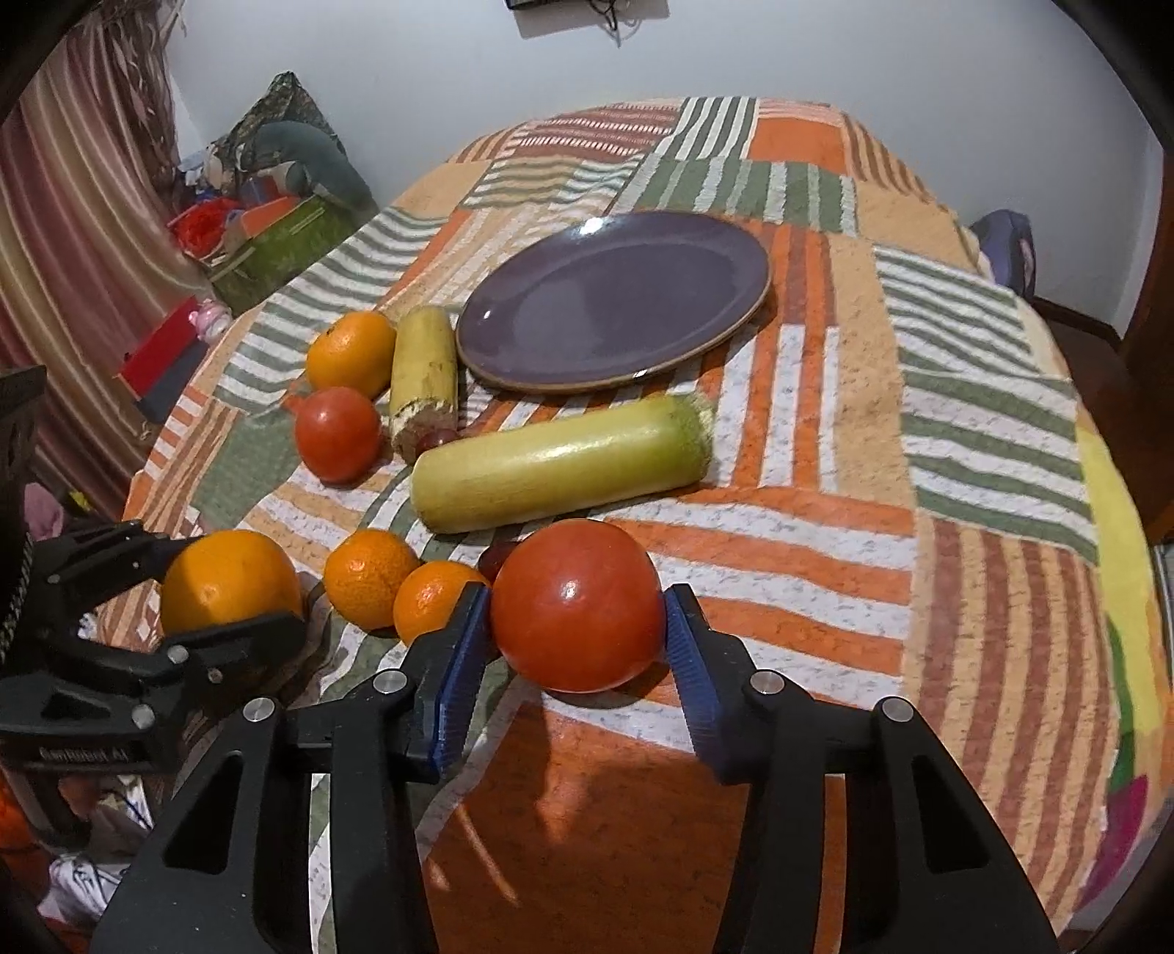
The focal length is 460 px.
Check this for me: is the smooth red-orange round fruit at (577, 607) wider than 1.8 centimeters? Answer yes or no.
Yes
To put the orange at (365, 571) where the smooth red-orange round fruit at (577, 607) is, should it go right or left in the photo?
right
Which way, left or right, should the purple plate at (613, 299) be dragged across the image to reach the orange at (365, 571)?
left
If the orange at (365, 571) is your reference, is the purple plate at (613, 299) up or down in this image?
up
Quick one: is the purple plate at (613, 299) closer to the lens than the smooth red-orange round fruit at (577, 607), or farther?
farther
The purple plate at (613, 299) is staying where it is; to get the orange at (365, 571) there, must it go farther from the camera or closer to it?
farther
